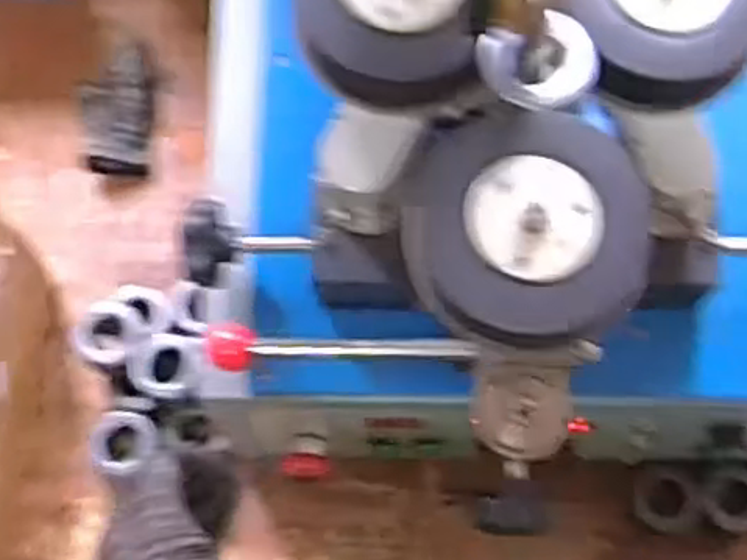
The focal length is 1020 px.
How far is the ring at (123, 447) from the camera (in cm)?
93.3
